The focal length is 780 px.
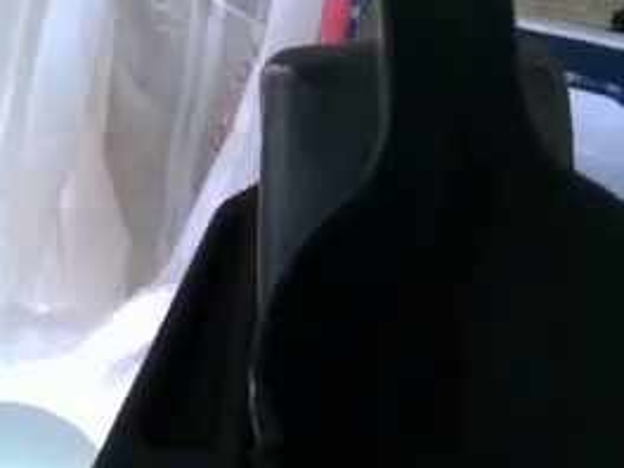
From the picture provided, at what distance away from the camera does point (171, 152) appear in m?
0.36

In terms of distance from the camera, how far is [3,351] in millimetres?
311

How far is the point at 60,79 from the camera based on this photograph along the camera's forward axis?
0.39 meters

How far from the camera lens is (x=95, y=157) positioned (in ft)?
1.30

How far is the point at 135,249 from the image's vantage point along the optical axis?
0.39m

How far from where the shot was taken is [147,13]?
0.37 metres

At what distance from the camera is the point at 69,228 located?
391 millimetres

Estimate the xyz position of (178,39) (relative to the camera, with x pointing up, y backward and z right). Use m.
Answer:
(0.090, -0.360, -0.062)

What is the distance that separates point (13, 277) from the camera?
1.215 feet

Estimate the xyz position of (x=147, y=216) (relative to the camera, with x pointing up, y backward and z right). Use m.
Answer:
(0.009, -0.379, -0.080)

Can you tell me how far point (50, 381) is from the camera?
1.061ft
